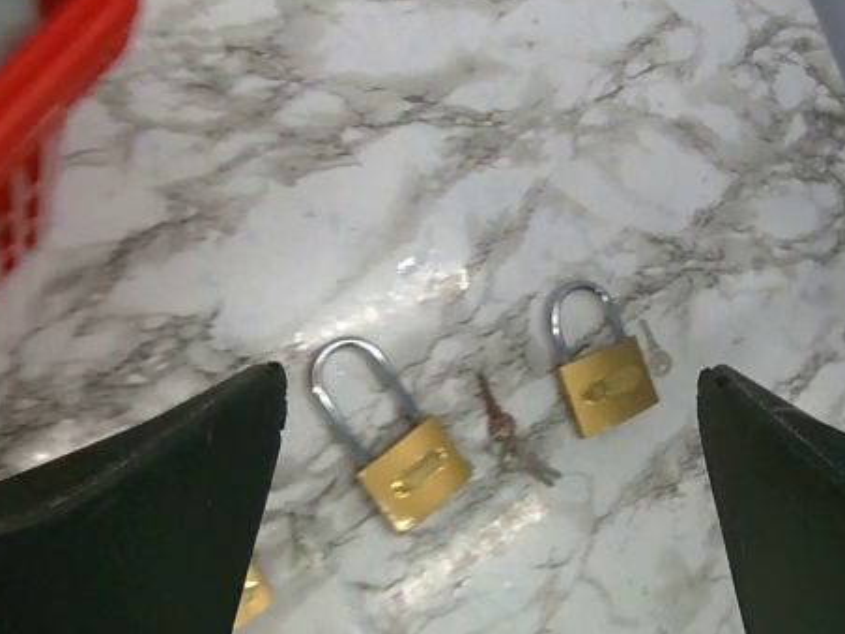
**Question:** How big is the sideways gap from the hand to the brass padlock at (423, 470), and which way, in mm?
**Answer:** left: 50 millimeters

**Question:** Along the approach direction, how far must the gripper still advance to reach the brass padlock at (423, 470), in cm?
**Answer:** ~10.9 centimeters

